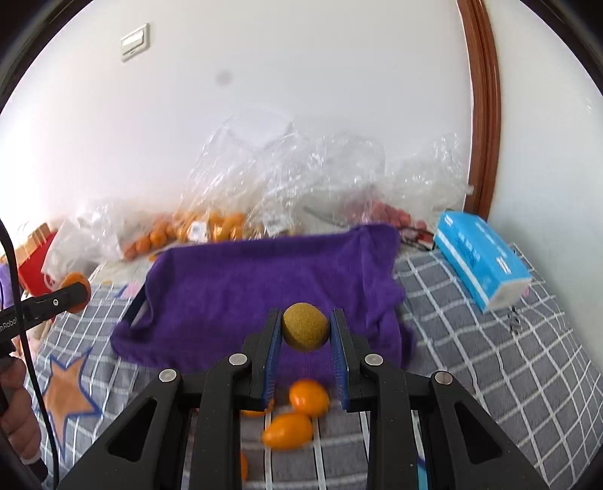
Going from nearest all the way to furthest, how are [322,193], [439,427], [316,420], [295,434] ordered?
[439,427] → [295,434] → [316,420] → [322,193]

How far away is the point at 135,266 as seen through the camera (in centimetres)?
38.2

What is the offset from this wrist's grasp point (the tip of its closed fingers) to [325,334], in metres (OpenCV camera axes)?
(0.008, 0.001, -0.022)

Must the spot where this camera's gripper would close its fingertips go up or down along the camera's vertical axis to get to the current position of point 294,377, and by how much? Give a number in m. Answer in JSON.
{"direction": "down", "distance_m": 0.069}

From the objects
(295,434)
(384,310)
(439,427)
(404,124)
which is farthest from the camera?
(404,124)

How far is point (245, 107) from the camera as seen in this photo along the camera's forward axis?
0.382 metres

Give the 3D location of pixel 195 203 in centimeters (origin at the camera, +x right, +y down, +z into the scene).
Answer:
(-21.9, -10.5, 41.5)

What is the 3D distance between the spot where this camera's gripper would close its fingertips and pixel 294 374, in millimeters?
86

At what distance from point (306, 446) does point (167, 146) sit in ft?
1.875

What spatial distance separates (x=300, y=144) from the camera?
0.389m

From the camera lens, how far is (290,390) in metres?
0.176

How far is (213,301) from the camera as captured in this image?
0.957 ft

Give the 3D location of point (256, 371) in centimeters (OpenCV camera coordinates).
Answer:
(-1.7, 3.8, 7.0)

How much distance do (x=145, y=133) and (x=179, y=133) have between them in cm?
9.6

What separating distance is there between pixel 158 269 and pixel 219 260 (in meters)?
0.105

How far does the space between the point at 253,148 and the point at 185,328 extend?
31.2 centimetres

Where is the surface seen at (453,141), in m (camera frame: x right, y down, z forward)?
(0.284, -0.223, 0.342)

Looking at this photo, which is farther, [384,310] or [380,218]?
[380,218]

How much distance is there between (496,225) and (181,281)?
676 millimetres

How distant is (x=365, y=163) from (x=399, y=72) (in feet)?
0.916

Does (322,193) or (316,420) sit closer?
(316,420)

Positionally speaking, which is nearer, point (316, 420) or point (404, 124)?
point (316, 420)

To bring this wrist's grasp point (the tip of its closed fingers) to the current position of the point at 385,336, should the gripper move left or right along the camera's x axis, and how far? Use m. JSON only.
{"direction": "right", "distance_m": 0.074}

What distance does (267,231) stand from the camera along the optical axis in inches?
15.24

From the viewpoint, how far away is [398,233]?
33.4 cm

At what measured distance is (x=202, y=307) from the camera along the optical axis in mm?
284

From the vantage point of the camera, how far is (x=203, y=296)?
30.1cm
